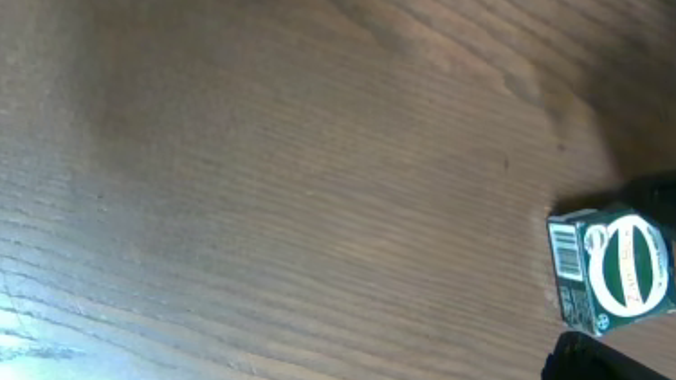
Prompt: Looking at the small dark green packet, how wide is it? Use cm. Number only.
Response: 6.1

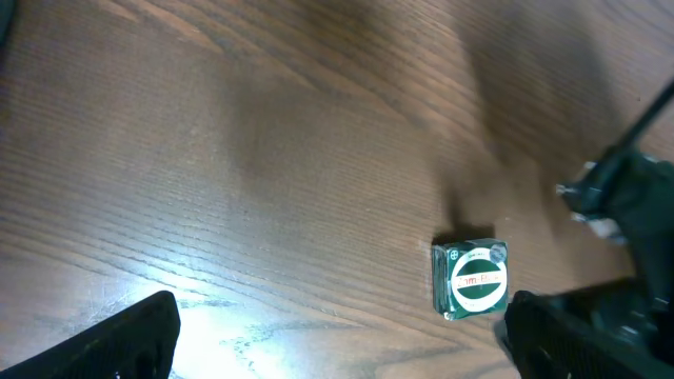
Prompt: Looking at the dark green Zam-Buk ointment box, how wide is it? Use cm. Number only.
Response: 6.5

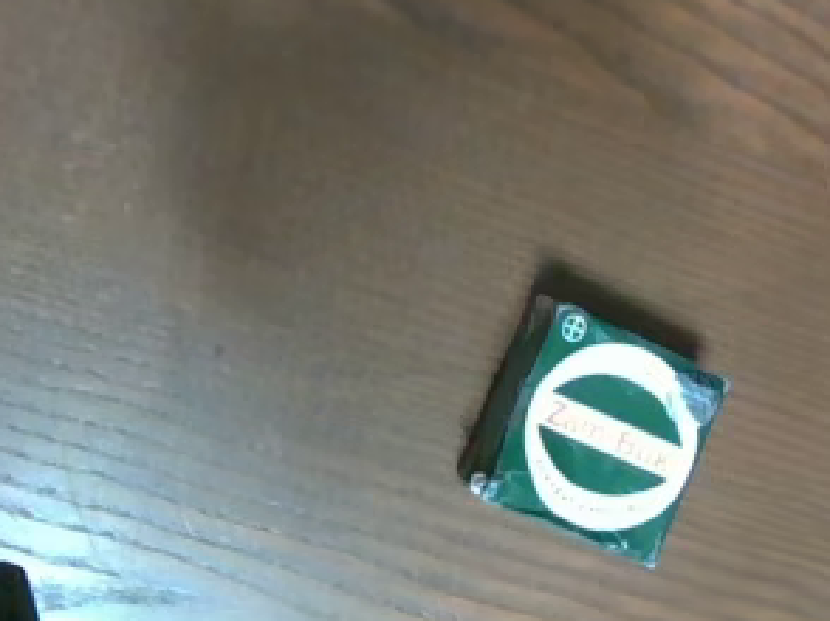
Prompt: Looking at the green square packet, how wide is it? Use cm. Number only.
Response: 6.5

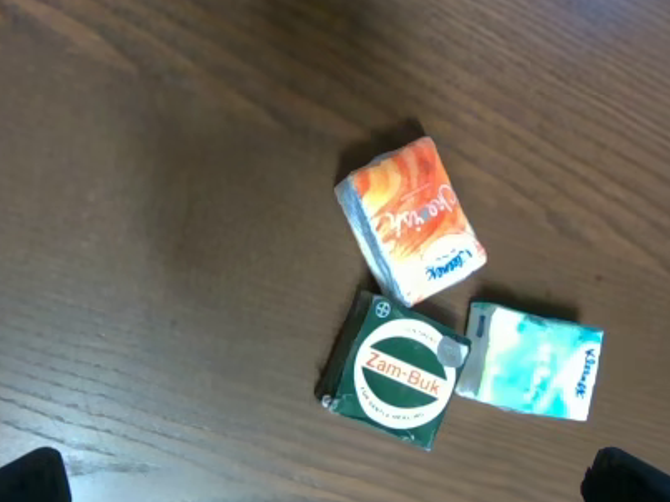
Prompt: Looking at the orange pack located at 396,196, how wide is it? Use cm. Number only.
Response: 5.4

